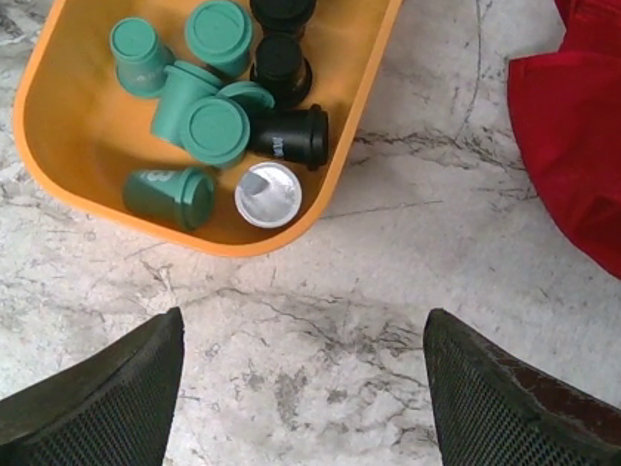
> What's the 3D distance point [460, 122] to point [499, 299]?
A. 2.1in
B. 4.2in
B. 4.2in
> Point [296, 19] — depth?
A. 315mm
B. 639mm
A. 315mm
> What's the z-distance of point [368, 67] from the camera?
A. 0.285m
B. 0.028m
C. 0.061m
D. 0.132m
A. 0.285m
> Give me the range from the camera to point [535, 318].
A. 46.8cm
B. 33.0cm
B. 33.0cm
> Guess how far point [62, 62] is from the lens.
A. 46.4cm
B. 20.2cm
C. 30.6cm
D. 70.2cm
C. 30.6cm
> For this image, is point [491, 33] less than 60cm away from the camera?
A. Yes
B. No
A. Yes
